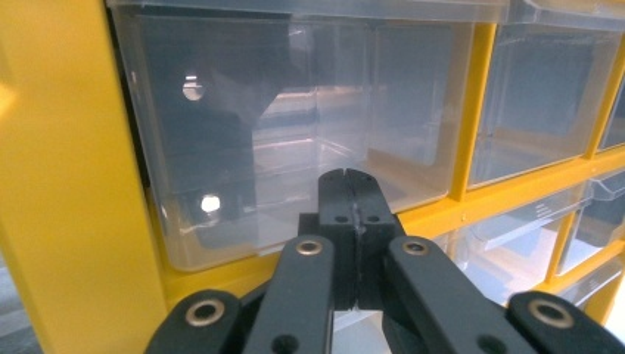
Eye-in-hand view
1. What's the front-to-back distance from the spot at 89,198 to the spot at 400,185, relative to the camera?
10.3 cm
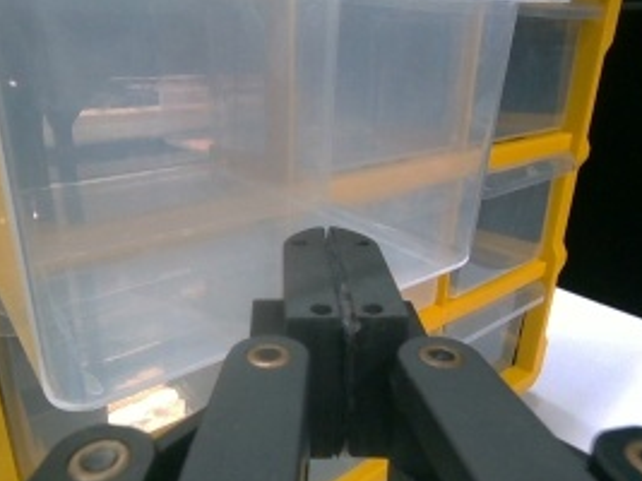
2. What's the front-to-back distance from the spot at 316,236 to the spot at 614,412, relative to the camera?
28.8 cm
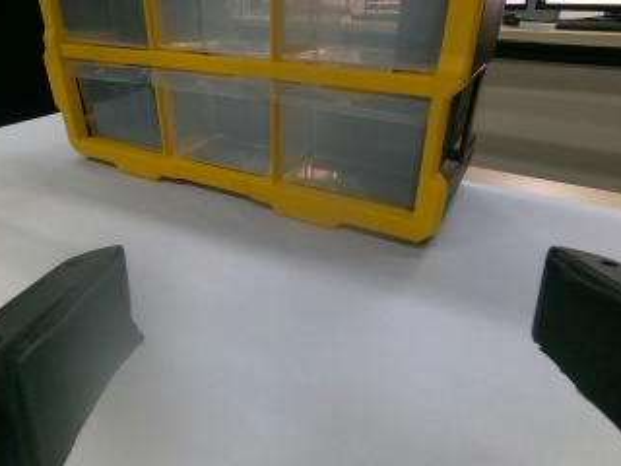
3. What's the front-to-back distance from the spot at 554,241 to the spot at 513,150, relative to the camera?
76.4 cm
